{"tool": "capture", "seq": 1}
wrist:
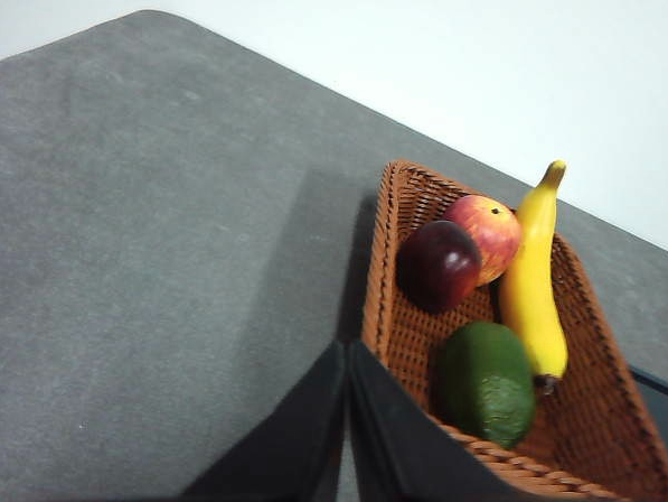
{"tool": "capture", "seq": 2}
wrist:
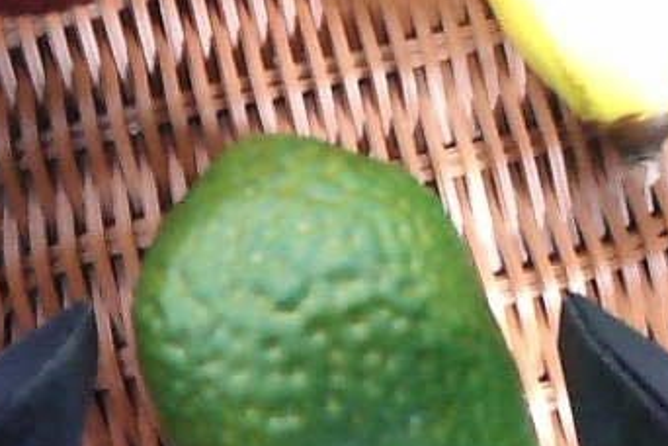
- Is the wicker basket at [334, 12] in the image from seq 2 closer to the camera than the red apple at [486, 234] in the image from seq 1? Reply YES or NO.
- YES.
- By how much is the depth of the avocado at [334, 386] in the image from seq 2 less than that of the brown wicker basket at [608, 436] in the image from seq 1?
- 0.214 m.
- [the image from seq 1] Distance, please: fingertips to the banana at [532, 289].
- 0.322 m.
